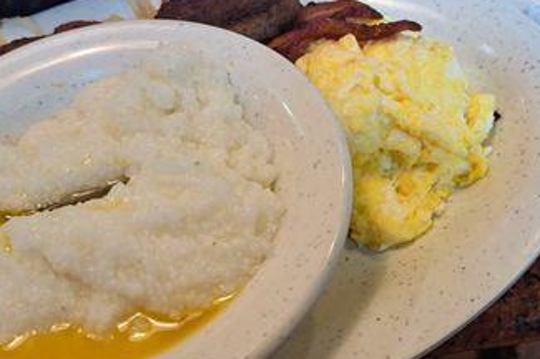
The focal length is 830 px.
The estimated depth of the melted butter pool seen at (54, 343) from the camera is 26 cm.
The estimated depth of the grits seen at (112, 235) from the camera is 26 cm.
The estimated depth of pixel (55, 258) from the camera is 26 cm.
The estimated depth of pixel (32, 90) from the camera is 32 cm.
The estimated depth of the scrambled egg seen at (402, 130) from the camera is 33 cm.
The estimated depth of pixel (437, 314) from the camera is 28 cm.
